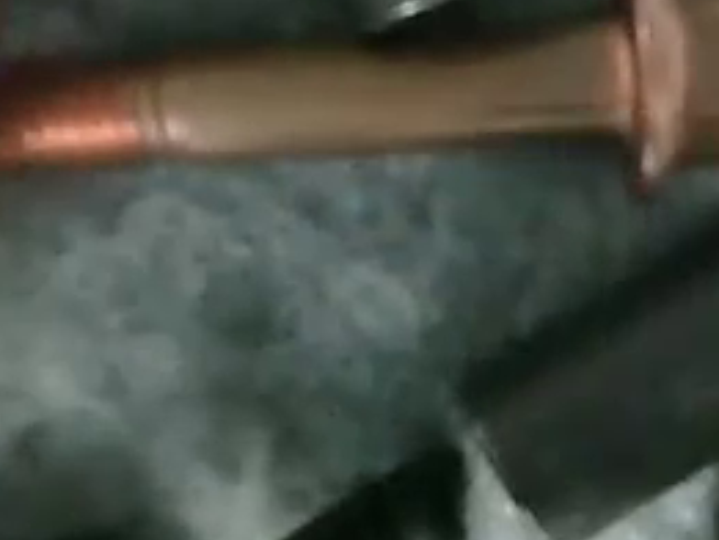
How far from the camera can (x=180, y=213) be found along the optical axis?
0.111m

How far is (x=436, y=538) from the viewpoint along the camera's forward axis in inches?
4.31

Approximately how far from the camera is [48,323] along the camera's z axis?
113 millimetres

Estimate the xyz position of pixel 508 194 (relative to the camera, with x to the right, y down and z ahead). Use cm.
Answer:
(1.3, -0.7, 11.1)

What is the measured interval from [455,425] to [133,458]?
2.9 cm

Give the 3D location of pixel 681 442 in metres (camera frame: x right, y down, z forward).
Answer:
(0.027, 0.014, 0.101)

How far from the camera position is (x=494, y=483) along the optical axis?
0.116m

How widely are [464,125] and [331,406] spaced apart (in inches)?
1.20

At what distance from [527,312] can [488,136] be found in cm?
2.0

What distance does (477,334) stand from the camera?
4.46 inches

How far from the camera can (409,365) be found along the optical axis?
11.4cm

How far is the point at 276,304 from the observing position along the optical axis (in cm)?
11.3

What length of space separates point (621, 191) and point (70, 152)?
47 millimetres

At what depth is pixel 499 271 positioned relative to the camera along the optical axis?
112mm

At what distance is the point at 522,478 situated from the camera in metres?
0.101

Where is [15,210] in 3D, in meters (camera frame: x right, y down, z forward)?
(-0.029, -0.005, 0.111)
